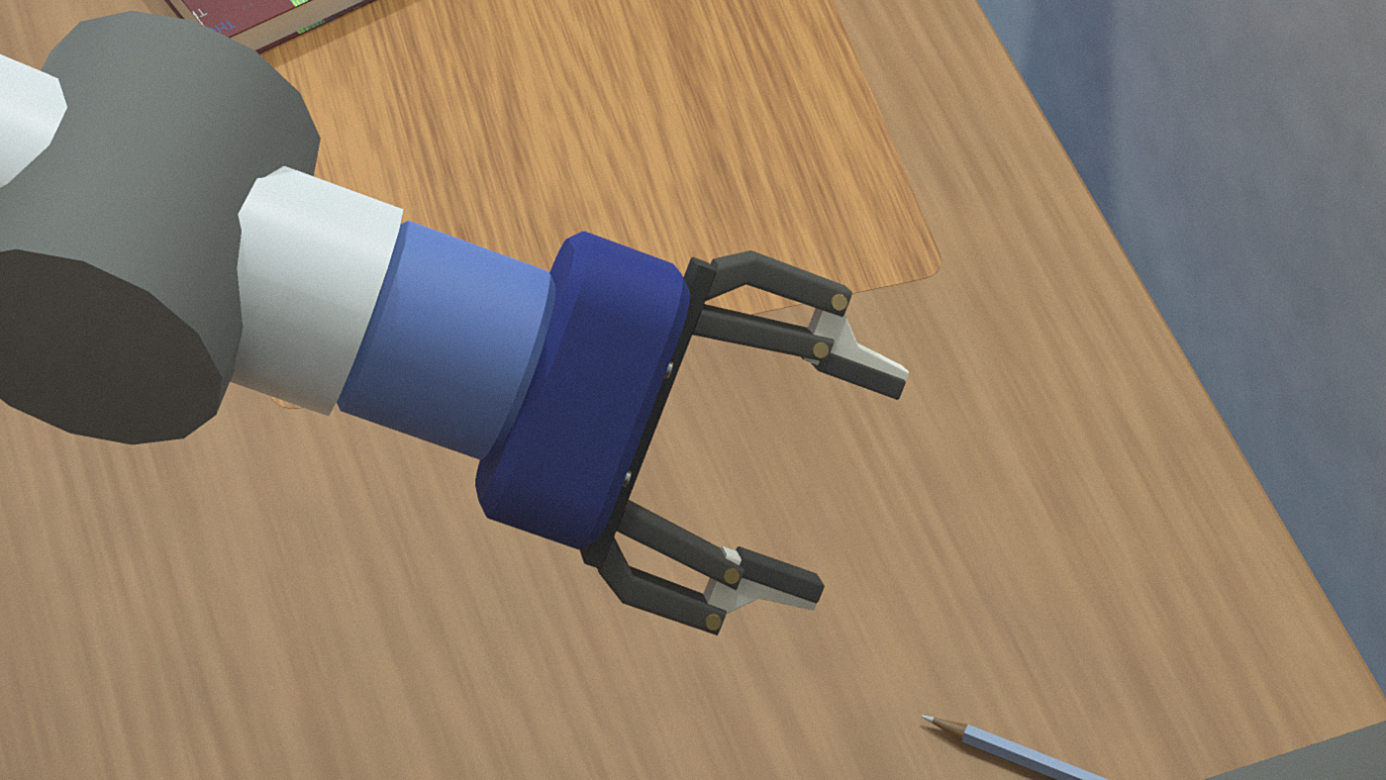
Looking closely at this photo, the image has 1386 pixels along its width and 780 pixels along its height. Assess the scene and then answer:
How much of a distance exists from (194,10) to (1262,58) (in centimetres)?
65.8

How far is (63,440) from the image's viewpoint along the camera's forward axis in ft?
3.45

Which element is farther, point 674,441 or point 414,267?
point 674,441

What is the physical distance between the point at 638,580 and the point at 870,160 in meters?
0.34

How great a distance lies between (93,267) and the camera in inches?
29.57

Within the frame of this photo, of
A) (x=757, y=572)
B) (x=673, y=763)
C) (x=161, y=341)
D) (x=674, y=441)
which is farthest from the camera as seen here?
(x=674, y=441)

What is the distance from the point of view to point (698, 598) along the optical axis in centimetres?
84.8

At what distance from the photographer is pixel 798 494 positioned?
104.0 centimetres

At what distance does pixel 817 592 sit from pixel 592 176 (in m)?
0.33

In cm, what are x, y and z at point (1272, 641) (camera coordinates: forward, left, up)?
(100.4, -20.4, -8.9)

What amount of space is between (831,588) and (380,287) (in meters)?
0.28

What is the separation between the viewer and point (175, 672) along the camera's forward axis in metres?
0.99

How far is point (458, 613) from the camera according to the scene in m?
1.01

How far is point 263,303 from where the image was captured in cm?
78.7

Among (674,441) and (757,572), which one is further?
(674,441)

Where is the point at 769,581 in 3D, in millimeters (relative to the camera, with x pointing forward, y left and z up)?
(845, -23, -57)

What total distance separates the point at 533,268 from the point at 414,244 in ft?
0.12

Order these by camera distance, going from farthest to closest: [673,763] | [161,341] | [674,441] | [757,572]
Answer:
1. [674,441]
2. [673,763]
3. [757,572]
4. [161,341]

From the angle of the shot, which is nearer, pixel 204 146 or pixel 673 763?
pixel 204 146

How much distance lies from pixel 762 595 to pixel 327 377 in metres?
0.15

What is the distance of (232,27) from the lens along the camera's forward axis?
1.16 meters

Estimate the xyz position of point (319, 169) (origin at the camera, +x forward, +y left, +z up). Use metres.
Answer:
(1.133, 0.149, 0.088)

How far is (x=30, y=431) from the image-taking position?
1.05 m
